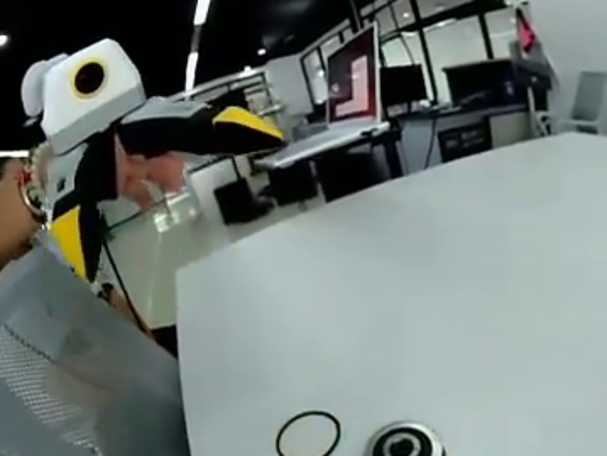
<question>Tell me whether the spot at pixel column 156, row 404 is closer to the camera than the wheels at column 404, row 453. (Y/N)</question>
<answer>N</answer>
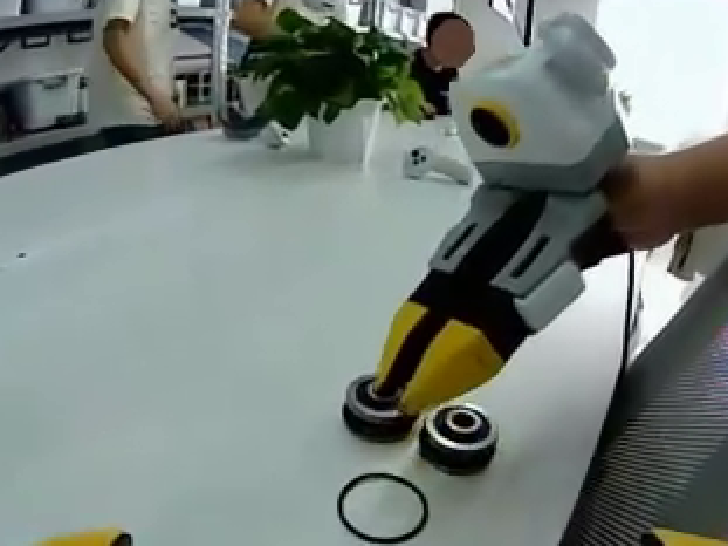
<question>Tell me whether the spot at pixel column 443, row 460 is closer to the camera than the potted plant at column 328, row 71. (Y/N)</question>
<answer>Y</answer>
